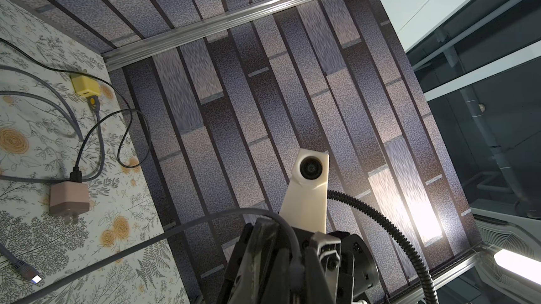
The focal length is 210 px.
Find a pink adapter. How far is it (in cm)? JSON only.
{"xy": [69, 198], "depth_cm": 32.6}
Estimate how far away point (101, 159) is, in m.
0.45
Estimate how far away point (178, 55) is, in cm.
69.5
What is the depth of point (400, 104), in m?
0.75
